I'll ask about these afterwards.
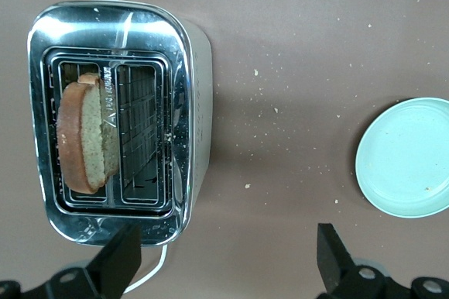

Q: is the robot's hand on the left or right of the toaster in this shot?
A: right
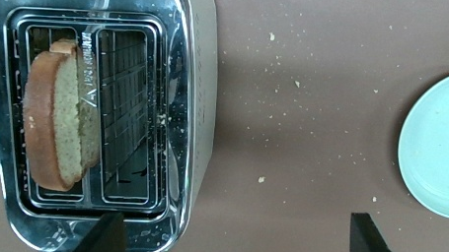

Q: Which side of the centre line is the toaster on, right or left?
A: left
